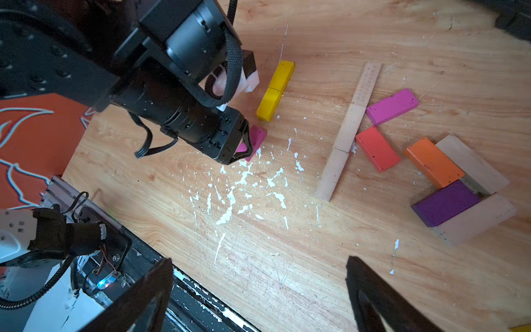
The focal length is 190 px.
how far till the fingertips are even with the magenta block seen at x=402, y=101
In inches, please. Around 8.8 in
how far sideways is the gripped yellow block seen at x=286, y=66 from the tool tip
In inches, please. Right: 1.9 in
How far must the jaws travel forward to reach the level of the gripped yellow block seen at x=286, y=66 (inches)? Around 13.5 in
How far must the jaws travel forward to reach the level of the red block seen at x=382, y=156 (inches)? Around 7.1 in
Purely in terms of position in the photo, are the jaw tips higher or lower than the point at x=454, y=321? Higher
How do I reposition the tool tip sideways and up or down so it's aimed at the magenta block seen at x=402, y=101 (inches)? Right: 8.2 in, then up: 1.6 in
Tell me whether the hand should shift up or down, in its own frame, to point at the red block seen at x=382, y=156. Down
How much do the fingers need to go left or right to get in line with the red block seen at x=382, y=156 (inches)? Right: 6.8 in
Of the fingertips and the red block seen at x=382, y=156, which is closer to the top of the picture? The red block seen at x=382, y=156
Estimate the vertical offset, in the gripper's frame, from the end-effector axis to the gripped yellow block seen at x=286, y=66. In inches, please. Up: 3.2 in
